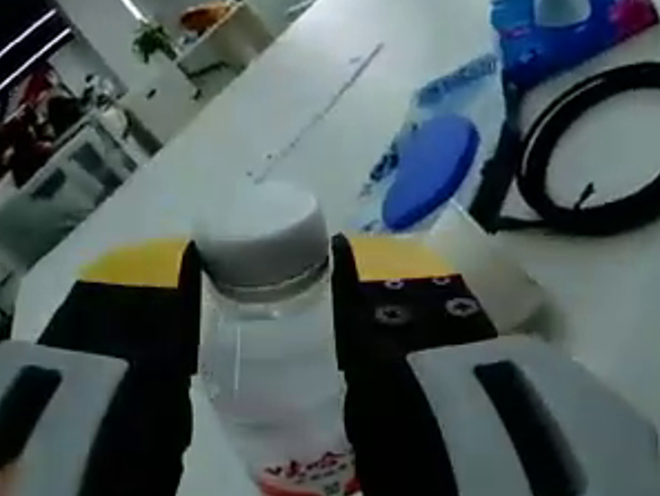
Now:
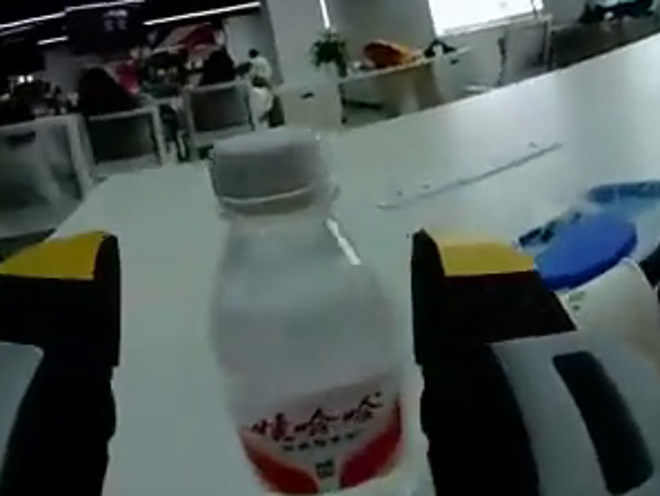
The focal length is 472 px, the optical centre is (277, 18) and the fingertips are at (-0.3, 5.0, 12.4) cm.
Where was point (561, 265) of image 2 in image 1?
[417, 192]
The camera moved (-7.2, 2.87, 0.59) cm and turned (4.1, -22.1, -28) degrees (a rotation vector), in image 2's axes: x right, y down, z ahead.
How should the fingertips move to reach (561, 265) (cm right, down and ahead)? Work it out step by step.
Match in image 1: (417, 192)
Lens distortion: too large to triangulate
Depth ~ 24.9 cm
Right of the camera ~ 19.6 cm
Down from the camera ~ 17.1 cm
From the fingertips = (right, down, depth) - fingertips = (19.6, 17.1, 24.9) - (-0.3, 5.0, 12.4) = (19.9, 12.1, 12.5) cm
Between the fingers? no
